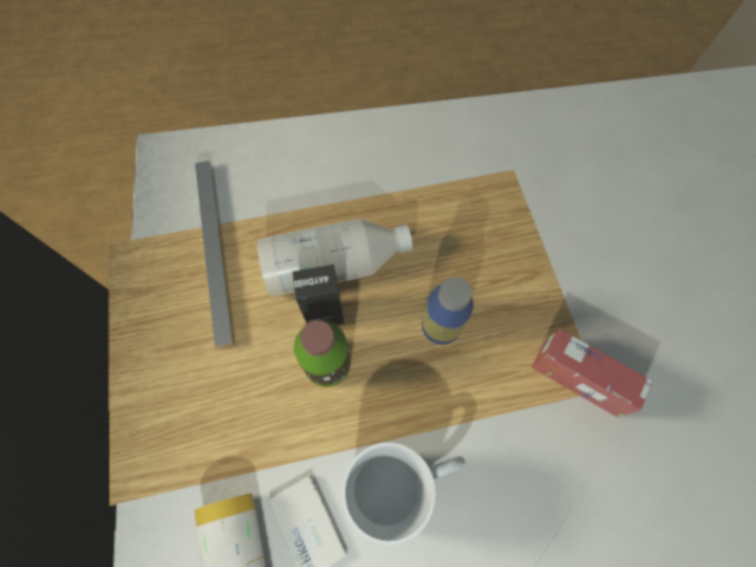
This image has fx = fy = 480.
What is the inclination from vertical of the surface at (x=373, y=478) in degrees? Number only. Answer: 90
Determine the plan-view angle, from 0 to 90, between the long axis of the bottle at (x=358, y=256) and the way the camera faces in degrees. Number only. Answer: 75
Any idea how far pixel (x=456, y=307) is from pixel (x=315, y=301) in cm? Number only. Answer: 13.6
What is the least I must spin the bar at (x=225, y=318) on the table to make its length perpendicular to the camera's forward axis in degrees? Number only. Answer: 77
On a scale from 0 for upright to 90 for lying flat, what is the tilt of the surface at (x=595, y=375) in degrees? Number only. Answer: 89
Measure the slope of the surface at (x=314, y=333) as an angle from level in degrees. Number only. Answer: 0
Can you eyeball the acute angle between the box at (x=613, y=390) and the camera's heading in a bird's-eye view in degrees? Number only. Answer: 59
